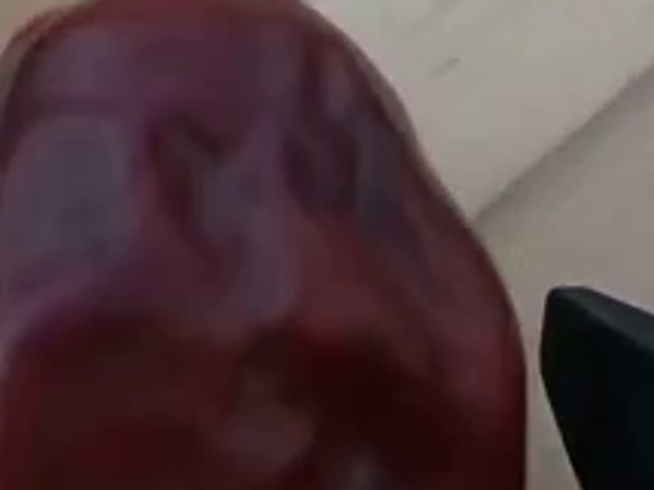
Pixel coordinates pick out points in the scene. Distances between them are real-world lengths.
A straight line from point (491, 427) to point (263, 345) would be 2.1 cm long.
As the crow flies, point (31, 354) to point (336, 98) is 3.6 cm.
The range offset of point (549, 372) beyond point (336, 98) is 2.4 cm.
Looking through the camera, point (263, 345) is about 8.1 cm away.
From where the picture was taken, point (31, 354) is about 7.7 cm away.
From point (275, 482) to point (549, 372) it is 4.6 cm.
The depth of point (275, 482) is 8.1 cm.
